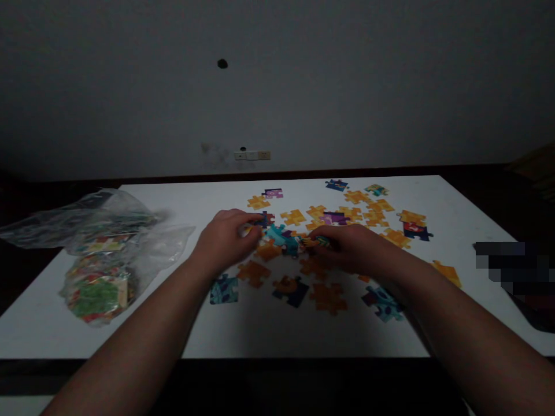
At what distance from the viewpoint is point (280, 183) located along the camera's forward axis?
49.0 cm

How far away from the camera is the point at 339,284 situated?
303 millimetres

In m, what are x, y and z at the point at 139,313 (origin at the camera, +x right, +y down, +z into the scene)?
(-0.172, 0.173, 0.217)

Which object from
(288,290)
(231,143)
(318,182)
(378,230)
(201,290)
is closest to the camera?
(201,290)

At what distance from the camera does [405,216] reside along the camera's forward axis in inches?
15.83

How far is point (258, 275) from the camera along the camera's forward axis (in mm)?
313

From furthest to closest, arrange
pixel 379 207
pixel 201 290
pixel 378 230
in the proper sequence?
1. pixel 379 207
2. pixel 378 230
3. pixel 201 290

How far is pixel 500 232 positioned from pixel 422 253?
0.19 metres

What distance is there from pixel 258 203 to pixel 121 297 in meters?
0.32

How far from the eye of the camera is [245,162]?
127.6 centimetres

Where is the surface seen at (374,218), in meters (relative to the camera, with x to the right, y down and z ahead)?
(0.211, 0.031, 0.398)

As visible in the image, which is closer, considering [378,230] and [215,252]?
[215,252]

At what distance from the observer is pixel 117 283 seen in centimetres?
27.1

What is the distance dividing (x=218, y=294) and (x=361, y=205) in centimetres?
37.7

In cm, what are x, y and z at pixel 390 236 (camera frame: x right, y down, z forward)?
(22.5, 7.5, 36.8)

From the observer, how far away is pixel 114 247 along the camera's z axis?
0.31 metres

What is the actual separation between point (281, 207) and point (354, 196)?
0.18 meters

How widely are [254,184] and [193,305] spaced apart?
14.13 inches

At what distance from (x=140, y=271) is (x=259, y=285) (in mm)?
221

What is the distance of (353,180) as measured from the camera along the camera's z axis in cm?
48.9

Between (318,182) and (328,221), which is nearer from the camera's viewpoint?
(328,221)

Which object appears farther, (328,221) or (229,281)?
(328,221)

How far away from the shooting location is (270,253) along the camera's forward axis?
0.34 meters
